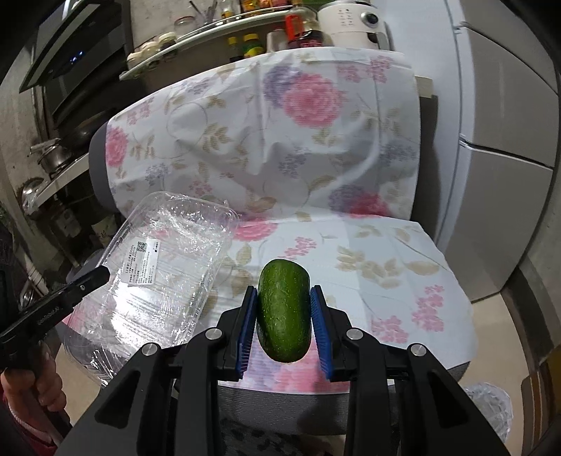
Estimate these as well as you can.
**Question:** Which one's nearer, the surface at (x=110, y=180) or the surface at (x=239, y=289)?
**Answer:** The surface at (x=239, y=289) is closest.

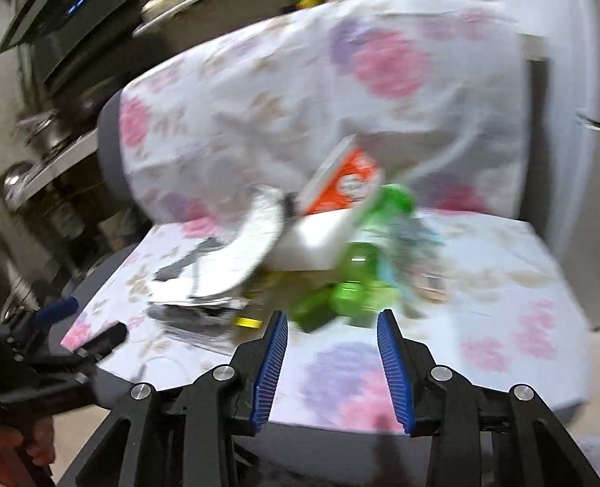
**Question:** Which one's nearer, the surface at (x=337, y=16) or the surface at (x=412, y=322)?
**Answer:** The surface at (x=412, y=322) is closest.

